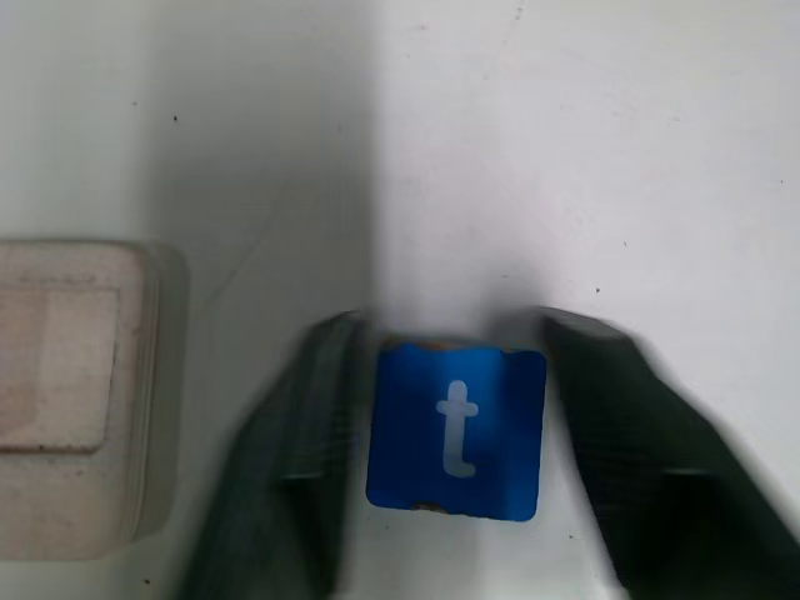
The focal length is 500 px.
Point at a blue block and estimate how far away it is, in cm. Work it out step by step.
Pixel: (456, 418)
Endpoints: (372, 421), (540, 437)
Size in the image = √((540 - 372)² + (437 - 421)²) = 169 px
Actual size ≈ 3.2 cm
Distance from the camera = focal length · actual size / size in the image = 500 · 3.2 / 169 = 9.5 cm
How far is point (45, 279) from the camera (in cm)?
10.5
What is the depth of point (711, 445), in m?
0.067
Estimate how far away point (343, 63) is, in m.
0.122
